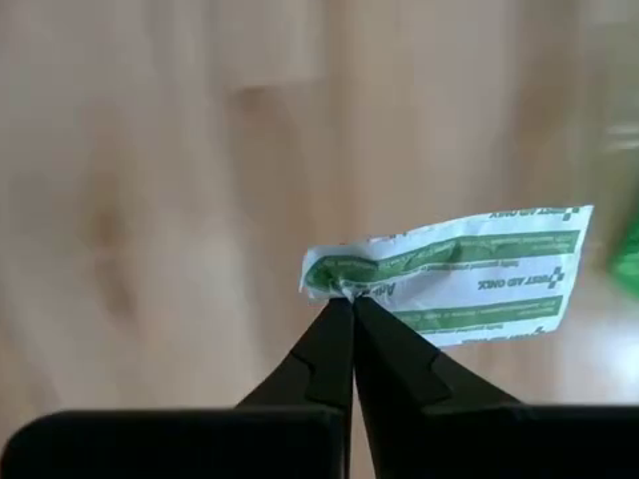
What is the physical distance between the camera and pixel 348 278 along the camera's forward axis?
10.2cm

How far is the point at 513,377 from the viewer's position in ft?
0.81

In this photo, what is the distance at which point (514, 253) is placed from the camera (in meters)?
0.10

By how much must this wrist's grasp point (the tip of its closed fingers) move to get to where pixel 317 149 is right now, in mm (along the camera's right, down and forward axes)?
(-10, -57, 73)

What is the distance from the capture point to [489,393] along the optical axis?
6.1cm

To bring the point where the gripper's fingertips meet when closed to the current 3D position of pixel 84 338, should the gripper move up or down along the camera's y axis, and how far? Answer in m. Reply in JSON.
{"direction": "down", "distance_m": 0.023}

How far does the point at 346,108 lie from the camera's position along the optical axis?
18.1 centimetres

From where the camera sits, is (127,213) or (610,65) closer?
(127,213)

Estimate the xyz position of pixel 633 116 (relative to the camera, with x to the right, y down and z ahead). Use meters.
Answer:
(0.159, -0.062, 0.218)

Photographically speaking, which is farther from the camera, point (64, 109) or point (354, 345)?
point (64, 109)

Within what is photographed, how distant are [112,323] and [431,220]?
5.91 inches

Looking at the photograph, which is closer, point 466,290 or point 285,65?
point 466,290

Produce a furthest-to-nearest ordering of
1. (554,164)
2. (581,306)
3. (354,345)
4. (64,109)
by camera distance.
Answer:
(581,306), (554,164), (64,109), (354,345)

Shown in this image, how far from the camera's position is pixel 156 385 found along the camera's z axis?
0.19 meters

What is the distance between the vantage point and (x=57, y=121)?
155 mm

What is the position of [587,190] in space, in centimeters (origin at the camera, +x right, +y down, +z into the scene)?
(13.9, -2.5, 22.4)

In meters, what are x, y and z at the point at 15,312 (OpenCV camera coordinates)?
(-0.122, 0.029, 0.168)

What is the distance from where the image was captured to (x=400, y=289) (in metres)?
0.10

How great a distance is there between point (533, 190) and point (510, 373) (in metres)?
0.10

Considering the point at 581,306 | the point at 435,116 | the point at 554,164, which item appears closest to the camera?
the point at 435,116

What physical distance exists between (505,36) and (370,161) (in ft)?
0.27

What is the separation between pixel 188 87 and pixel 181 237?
0.196 ft

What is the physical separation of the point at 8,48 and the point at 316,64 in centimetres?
11.0

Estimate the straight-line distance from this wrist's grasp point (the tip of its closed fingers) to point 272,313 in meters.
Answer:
0.09

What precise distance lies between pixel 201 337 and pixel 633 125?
0.24m

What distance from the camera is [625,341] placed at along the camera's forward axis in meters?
0.26

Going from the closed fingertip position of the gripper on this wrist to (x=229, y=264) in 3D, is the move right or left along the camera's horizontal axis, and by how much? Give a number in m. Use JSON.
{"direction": "left", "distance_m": 0.048}
